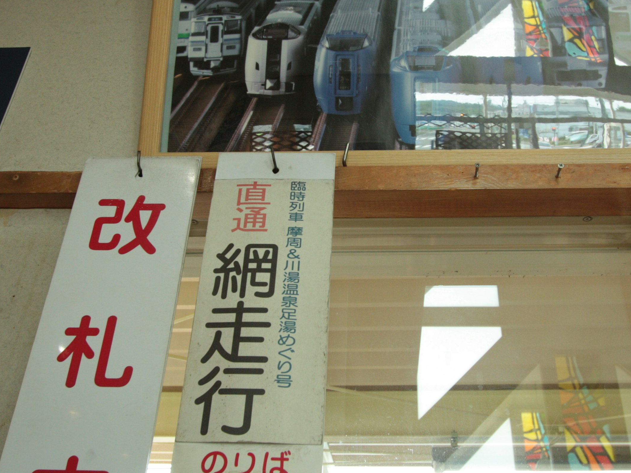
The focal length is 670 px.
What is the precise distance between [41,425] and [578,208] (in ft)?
3.51

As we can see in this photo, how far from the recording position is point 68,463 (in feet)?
3.62

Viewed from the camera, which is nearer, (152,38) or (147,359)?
(147,359)

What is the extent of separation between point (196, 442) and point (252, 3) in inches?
40.8

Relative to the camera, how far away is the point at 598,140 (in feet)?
4.45

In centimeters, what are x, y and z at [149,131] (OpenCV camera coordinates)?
(-35, -22, 146)

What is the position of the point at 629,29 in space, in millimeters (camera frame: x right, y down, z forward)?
(707, -468, 1473)

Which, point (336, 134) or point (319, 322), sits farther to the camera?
point (336, 134)

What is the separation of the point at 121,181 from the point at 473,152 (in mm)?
710

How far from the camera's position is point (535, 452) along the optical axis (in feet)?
4.49

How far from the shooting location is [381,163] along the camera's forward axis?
137 cm

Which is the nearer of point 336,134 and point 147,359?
point 147,359

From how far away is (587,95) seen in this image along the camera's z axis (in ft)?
4.61

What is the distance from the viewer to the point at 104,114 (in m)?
1.55

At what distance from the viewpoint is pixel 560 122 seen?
139 centimetres

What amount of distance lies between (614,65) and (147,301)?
1.09 m

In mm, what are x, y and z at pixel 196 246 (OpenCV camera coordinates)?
(-255, 21, 1474)

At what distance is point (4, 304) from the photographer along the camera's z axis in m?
1.35

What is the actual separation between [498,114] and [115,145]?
32.8 inches

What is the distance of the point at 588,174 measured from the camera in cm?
129

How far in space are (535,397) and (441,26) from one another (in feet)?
2.80
